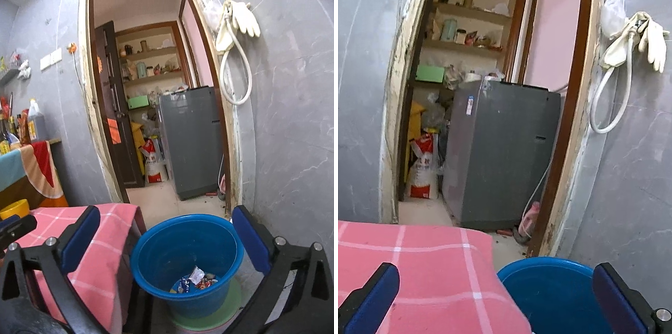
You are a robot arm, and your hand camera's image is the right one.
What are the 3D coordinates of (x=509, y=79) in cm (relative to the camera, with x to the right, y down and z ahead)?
(4.2, -77.2, 193.0)

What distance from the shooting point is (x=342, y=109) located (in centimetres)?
56.5

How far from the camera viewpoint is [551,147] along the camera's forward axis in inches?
52.12

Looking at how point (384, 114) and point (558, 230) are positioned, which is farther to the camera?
point (558, 230)

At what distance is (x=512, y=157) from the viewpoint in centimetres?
124.3

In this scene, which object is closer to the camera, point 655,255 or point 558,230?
point 655,255

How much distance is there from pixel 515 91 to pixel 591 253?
33.89 inches

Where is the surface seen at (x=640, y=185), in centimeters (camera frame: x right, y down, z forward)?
(49.5, 5.0, 73.7)

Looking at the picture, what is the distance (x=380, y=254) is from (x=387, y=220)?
0.512 meters

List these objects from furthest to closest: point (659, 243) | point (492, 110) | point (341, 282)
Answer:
point (492, 110), point (659, 243), point (341, 282)

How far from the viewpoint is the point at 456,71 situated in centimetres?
179.0

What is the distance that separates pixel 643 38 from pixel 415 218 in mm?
1492

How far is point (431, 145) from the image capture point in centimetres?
159.3

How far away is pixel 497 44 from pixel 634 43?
1543mm

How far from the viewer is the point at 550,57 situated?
146.9 centimetres

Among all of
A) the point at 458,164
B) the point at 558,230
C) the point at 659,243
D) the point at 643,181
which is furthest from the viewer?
the point at 458,164

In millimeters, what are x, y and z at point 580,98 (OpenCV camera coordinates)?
(313, -291, 895)

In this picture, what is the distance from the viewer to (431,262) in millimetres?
283

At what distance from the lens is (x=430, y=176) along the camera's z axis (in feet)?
5.334

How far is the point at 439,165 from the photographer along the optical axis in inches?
65.44

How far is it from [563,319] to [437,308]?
418 millimetres

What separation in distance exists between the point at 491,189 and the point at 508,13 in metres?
1.679

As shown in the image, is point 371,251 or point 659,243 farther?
point 659,243
